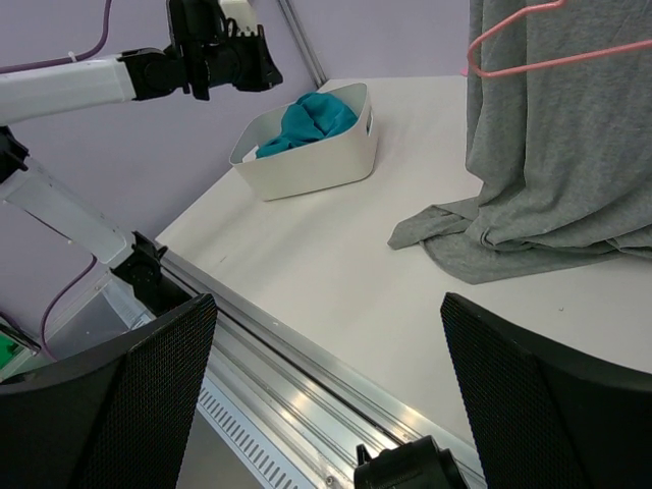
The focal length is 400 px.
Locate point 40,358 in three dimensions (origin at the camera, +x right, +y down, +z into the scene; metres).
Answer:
(-0.612, 0.231, 0.832)

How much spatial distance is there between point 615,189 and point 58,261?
1020mm

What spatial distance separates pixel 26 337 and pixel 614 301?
3.498 feet

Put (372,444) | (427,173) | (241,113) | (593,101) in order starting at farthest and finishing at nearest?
(241,113) > (427,173) > (372,444) > (593,101)

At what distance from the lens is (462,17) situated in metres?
0.819

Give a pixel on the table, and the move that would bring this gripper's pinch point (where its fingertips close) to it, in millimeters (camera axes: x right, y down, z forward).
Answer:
(328,306), offset (-1, 68, 462)

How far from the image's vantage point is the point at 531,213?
48.5cm

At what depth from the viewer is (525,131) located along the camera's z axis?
0.439 metres

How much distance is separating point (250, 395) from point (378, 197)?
0.405 m

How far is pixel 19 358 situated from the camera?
0.834m

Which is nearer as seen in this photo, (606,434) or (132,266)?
(606,434)

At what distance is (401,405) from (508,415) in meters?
0.398

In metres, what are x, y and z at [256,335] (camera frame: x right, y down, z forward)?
(-0.116, 0.137, 0.628)

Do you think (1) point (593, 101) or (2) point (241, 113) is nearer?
(1) point (593, 101)

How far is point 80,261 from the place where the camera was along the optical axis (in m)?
0.915

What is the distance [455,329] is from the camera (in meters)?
0.134

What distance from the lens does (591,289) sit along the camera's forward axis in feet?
1.518

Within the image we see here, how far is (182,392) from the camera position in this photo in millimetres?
117
